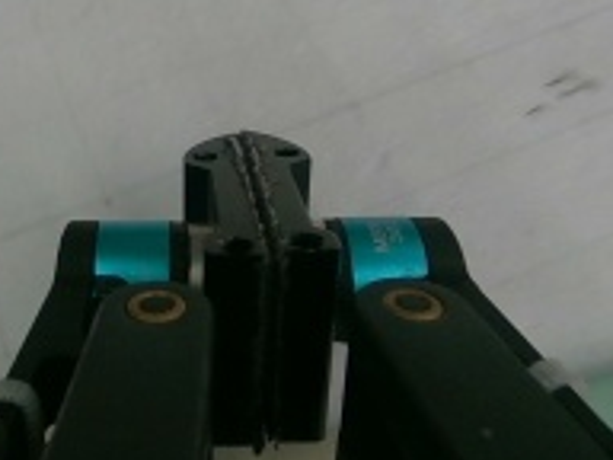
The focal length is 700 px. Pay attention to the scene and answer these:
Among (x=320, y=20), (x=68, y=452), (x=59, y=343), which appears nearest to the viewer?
(x=68, y=452)

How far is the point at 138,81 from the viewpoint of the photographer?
12.5cm

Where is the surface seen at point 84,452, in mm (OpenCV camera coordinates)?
(-16, 16, 49)

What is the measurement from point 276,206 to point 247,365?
0.060ft

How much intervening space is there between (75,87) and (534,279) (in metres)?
0.086

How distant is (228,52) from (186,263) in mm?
66

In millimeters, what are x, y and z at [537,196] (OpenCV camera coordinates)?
(38, -6, 128)

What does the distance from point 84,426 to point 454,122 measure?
9.7 cm

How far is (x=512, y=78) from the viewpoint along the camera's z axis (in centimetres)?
13.7

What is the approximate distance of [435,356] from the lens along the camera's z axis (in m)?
0.063

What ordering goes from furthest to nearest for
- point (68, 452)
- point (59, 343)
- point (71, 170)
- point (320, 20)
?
point (320, 20) > point (71, 170) > point (59, 343) > point (68, 452)

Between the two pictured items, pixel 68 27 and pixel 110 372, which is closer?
pixel 110 372

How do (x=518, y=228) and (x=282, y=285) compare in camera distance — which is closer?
(x=282, y=285)

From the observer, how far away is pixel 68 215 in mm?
113

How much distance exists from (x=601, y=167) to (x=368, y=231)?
69 mm

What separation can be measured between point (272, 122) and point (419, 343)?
0.070 metres

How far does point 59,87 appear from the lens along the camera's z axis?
4.82 inches

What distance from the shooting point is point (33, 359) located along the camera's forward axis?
67 millimetres

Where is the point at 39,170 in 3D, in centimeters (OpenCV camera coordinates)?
(-4.7, -1.0, 11.5)

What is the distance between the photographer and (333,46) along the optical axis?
0.441 ft

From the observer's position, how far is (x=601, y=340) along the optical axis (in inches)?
4.70

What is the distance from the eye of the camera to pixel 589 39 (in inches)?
5.64

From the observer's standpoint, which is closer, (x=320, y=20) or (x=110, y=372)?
(x=110, y=372)
